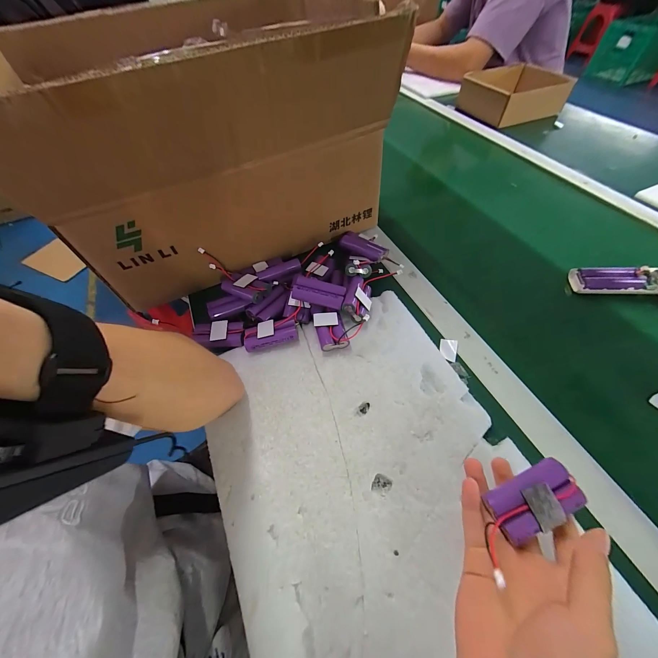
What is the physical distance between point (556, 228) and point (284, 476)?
68.8 centimetres

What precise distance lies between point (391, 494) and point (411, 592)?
6.8cm

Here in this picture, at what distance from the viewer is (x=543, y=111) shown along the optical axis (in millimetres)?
707

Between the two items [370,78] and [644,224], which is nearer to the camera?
[370,78]

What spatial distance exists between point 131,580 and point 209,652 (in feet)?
0.404

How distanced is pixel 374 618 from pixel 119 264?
439 millimetres

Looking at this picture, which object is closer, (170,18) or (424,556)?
(424,556)

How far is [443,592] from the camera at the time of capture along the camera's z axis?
0.222m

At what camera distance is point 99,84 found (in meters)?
0.210

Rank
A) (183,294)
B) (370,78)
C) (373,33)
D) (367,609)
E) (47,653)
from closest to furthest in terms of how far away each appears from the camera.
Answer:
1. (47,653)
2. (367,609)
3. (373,33)
4. (370,78)
5. (183,294)

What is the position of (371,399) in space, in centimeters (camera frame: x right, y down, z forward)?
(4.8, 7.9, 31.6)

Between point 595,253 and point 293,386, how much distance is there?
2.064ft

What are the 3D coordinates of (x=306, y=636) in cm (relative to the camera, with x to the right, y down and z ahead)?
(-1.7, 23.0, 21.0)

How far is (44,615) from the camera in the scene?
164mm

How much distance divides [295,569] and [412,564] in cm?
9.7

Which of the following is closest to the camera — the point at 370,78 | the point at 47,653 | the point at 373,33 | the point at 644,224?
the point at 47,653

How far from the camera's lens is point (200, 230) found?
35.6 cm

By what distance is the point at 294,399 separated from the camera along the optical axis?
12.52 inches

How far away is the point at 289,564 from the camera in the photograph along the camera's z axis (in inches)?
9.28

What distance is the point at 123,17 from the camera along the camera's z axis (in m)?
0.353

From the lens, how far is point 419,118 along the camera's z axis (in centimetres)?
93.0

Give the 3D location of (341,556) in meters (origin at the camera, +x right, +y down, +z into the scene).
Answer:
(0.011, 0.192, 0.238)

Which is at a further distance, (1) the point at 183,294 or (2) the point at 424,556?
(1) the point at 183,294
